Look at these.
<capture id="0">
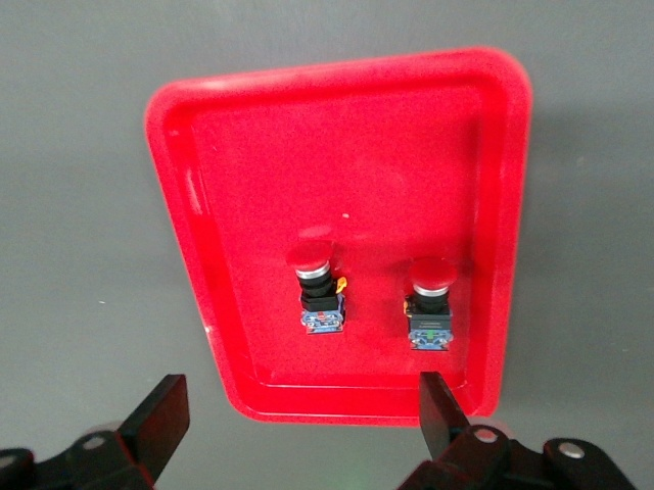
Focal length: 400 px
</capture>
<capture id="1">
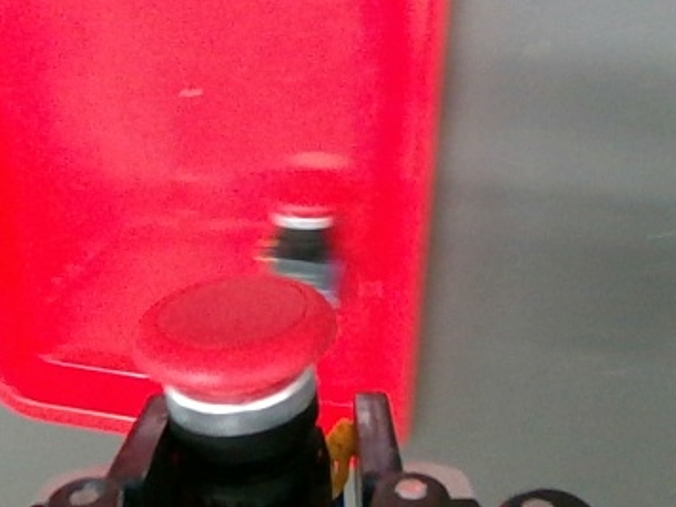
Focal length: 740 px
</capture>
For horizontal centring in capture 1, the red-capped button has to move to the right.
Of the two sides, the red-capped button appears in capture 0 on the right.
